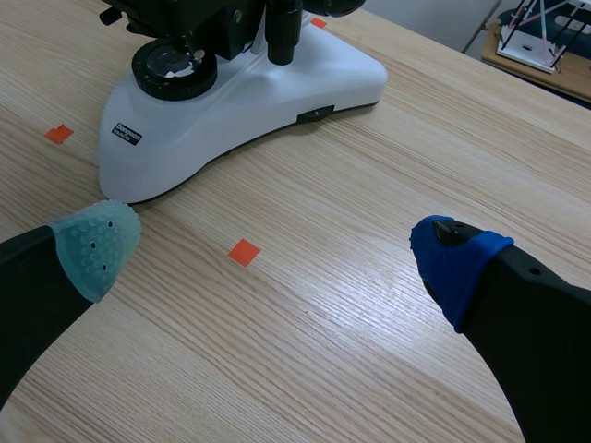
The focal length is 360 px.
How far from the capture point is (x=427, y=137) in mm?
394

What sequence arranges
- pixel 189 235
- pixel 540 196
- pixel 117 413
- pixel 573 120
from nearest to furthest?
pixel 117 413 → pixel 189 235 → pixel 540 196 → pixel 573 120

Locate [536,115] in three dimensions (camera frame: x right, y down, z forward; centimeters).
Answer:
(28.4, -12.6, 43.2)

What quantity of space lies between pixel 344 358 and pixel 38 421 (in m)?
0.209

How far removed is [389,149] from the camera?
37.8 cm

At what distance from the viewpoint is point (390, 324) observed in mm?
289

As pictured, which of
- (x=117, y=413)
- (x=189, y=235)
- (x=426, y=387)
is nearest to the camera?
(x=117, y=413)

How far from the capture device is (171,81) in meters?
0.269

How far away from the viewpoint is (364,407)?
258 mm

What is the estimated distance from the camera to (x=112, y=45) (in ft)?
1.331

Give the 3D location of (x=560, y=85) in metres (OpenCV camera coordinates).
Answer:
(0.692, -0.360, 0.954)

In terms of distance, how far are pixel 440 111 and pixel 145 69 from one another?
1.034ft

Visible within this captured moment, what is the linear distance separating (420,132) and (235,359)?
0.298 m

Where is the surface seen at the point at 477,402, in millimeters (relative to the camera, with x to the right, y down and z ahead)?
(132, 138, 268)

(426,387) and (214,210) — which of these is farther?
(214,210)

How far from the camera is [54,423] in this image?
23.2cm

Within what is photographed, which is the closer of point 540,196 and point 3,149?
point 3,149

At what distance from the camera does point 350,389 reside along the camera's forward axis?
262 mm

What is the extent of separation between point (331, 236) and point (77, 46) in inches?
14.06

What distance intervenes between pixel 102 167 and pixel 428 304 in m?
0.290

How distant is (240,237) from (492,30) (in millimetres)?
1130

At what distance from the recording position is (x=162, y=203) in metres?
0.317

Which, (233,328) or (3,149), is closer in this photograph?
(233,328)
